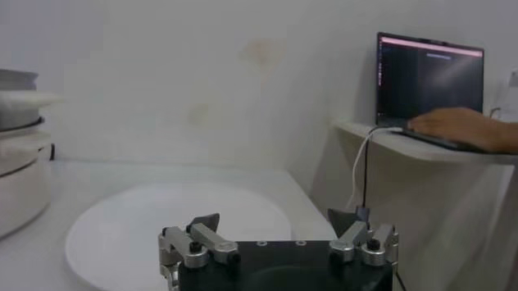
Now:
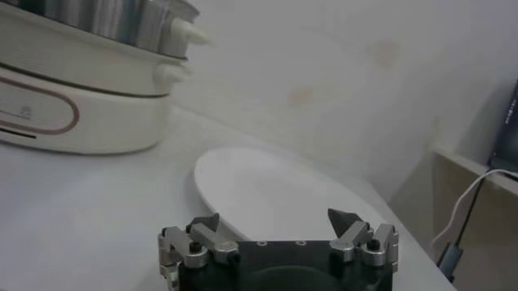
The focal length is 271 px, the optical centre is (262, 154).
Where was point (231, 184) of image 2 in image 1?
[122, 231]
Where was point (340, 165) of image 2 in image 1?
[257, 165]
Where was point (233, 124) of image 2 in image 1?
[141, 160]
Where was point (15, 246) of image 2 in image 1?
out of view
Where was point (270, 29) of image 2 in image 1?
[145, 59]
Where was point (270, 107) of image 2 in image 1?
[172, 133]
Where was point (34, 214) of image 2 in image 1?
out of view
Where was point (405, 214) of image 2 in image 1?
[331, 188]
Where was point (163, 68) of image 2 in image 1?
[0, 145]
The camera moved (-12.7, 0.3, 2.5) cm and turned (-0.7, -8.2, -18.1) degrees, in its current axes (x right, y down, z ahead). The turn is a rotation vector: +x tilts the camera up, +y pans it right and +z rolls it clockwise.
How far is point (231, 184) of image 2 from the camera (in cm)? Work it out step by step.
Same point in image 1: (122, 231)
Lens distortion: small
With the camera's turn undone = (122, 231) rotated by (0.7, 8.2, 18.1) degrees = (153, 184)
Disparity in x = 153 - 231 = -78 px
Pixels from centre = 153 - 262 = -109 px
Depth = (focal length · move right - pixels from centre · move ahead) / disparity = (271 · (-12.7) - (-109) · 2.5) / (-78) = (-3441.7 - (-272.5)) / (-78) = -3169.2 / (-78) = 40.6 cm
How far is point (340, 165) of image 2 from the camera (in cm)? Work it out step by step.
Same point in image 1: (257, 165)
Lens distortion: small
With the camera's turn undone = (257, 165) rotated by (0.7, 8.2, 18.1) degrees = (293, 166)
Disparity in x = 293 - 340 = -47 px
Pixels from centre = 293 - 262 = 31 px
Depth = (focal length · move right - pixels from centre · move ahead) / disparity = (271 · (-12.7) - 31 · 2.5) / (-47) = (-3441.7 - 77.5) / (-47) = -3519.2 / (-47) = 74.9 cm
